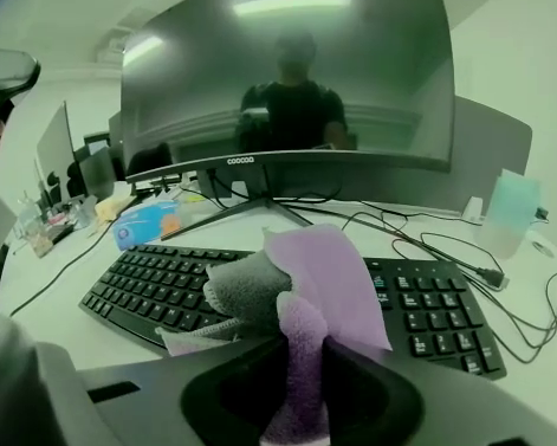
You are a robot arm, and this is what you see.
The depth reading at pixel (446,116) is 17cm.
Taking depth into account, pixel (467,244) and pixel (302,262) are 32cm apart.
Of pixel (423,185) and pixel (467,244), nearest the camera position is pixel (467,244).
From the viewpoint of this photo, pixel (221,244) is 29cm away.
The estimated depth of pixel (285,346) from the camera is 8cm.
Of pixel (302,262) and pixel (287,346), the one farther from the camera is pixel (302,262).
